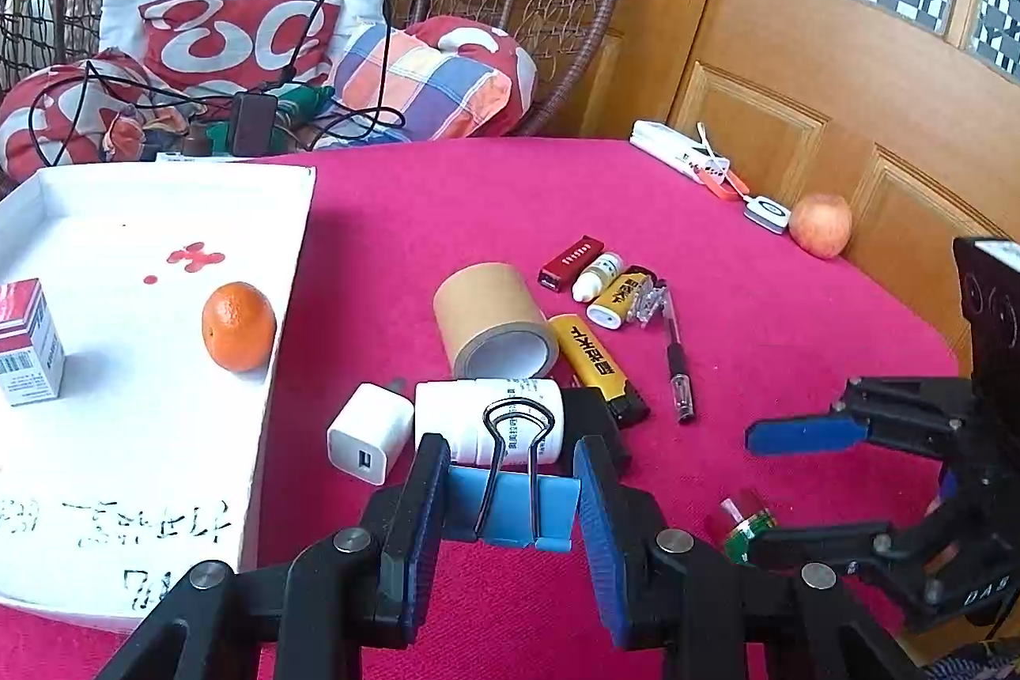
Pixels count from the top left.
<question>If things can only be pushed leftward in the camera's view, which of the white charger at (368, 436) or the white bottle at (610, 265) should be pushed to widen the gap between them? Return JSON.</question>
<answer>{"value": "the white charger"}</answer>
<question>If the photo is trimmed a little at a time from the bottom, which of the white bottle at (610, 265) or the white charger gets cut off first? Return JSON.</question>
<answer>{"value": "the white charger"}</answer>
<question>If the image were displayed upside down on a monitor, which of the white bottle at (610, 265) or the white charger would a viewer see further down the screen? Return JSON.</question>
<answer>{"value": "the white bottle"}</answer>
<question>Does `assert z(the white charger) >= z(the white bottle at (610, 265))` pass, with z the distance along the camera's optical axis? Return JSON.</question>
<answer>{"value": "no"}</answer>
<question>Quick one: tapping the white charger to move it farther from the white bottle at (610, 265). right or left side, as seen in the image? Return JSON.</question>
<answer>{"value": "right"}</answer>
